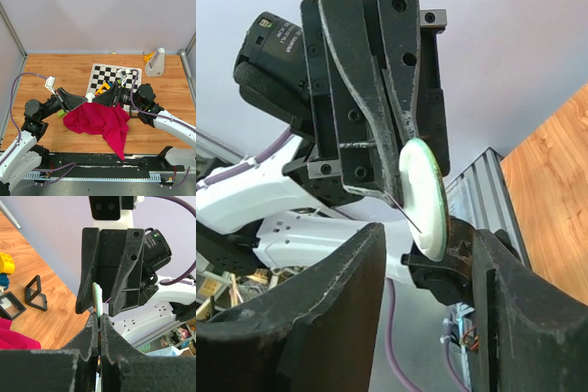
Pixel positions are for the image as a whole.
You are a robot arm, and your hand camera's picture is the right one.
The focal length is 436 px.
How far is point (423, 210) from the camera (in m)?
0.148
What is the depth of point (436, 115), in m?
0.242
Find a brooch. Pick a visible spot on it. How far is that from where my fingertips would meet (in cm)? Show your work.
Where the fingertips would meet: pixel (427, 233), depth ≈ 14.9 cm
Brooch: pixel (423, 193), depth ≈ 14.7 cm
Ahead = object depth - fingertip depth = 14.7 - 14.9 = -0.2 cm
Right of the fingertips ≈ -0.1 cm
Down from the fingertips ≈ -1.4 cm
Distance = sqrt(ahead^2 + right^2 + down^2) = sqrt((-0.2)^2 + (-0.1)^2 + (-1.4)^2) = 1.4 cm
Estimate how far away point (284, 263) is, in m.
0.524
